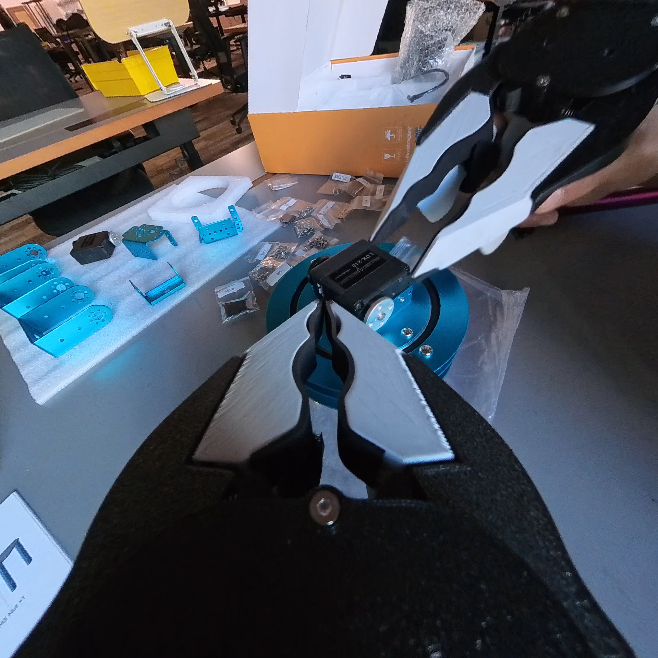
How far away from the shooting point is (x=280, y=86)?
1.226 feet

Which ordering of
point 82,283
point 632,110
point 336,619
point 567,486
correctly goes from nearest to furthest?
point 336,619 < point 632,110 < point 567,486 < point 82,283

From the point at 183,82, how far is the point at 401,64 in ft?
3.347

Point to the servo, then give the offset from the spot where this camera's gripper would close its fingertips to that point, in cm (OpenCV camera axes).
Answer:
[359,278], offset (1.6, -1.2, -0.7)

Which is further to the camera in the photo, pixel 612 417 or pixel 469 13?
pixel 469 13

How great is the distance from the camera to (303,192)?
1.386ft

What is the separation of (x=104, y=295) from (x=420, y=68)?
23.29 inches

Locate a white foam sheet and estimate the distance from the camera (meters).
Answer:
(118, 295), 0.320 meters

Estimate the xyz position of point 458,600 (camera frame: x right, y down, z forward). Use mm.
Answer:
(19, 40, 41)

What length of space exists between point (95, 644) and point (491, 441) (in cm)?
7.9

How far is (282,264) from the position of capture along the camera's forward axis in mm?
302

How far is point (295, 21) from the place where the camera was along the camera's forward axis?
1.031ft

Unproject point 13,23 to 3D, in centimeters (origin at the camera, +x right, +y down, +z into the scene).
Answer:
(-456.2, -442.4, 399.3)

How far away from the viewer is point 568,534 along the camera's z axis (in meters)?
0.148

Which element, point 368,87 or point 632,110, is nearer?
point 632,110

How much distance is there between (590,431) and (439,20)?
2.130 ft

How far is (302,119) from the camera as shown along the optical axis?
39.3 centimetres

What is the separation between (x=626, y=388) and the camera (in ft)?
0.619

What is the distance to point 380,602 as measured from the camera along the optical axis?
0.041m
